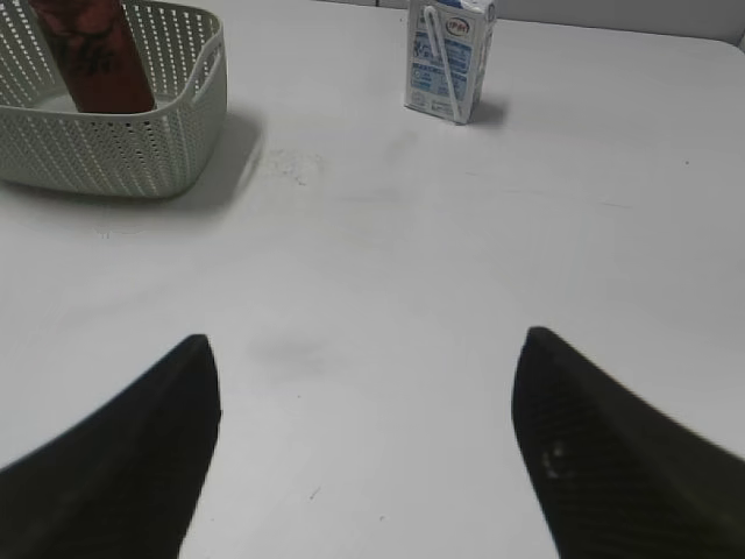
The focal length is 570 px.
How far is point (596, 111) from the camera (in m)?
0.519
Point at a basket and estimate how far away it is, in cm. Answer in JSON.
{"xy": [128, 144], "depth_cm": 35.8}
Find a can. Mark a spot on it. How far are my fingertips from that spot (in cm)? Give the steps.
Where the fingertips would meet: pixel (369, 378), depth ~ 12.1 cm
Can: pixel (100, 57), depth ~ 38.7 cm
Ahead = object depth - fingertip depth = 38.7 - 12.1 = 26.6 cm
Right of the fingertips ~ -18.3 cm
Down from the fingertips ~ -16.0 cm
Straight-line distance = sqrt(ahead**2 + right**2 + down**2) = sqrt(26.6**2 + (-18.3)**2 + (-16.0)**2) = 36.0 cm
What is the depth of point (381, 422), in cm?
32.6
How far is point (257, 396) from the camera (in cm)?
33.7
